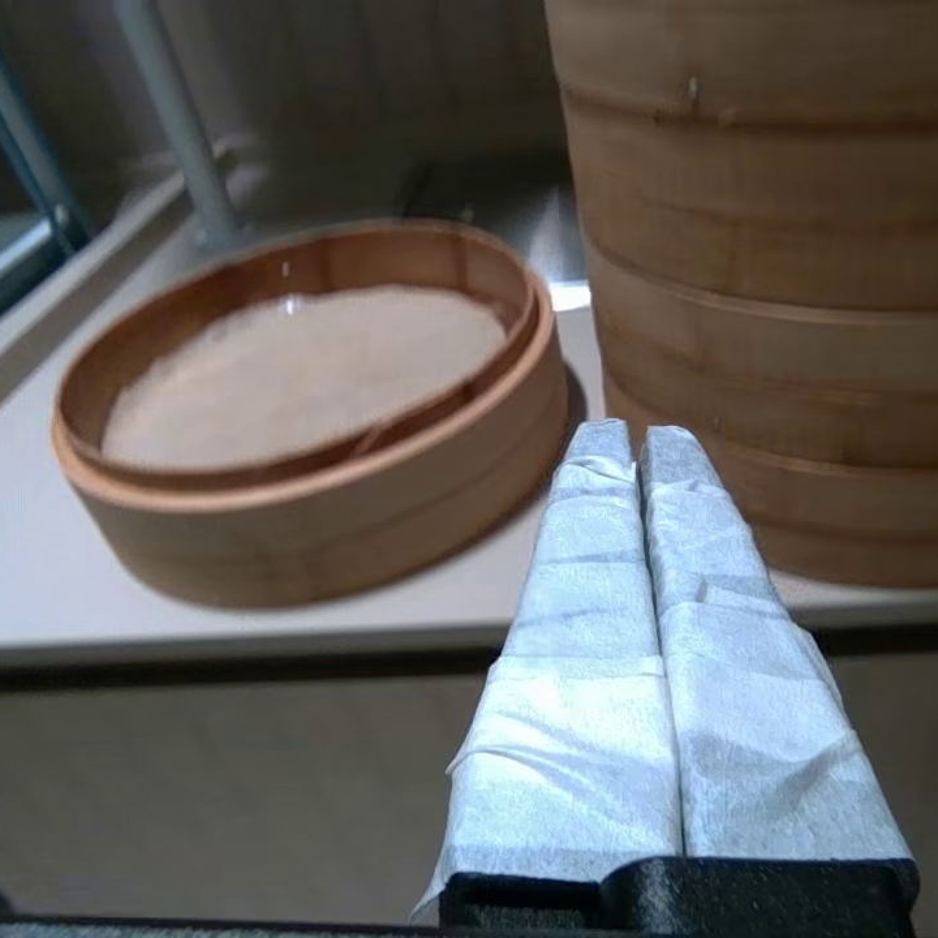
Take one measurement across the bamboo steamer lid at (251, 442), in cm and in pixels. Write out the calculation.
Actual size ≈ 23.3 cm
Endpoints: (85, 506), (552, 327)
Size in pixels = √((552 - 85)² + (506 - 327)²) = 500 px
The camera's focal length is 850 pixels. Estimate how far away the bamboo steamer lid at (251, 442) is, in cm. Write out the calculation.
Distance = focal length · actual size / size in pixels = 850 · 23.3 / 500 = 39.6 cm
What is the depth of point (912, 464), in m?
0.314
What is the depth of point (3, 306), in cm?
65.5
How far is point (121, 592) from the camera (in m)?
0.420
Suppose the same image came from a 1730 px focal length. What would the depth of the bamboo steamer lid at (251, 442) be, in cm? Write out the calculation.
Distance = focal length · actual size / size in pixels = 1730 · 23.3 / 500 = 80.6 cm
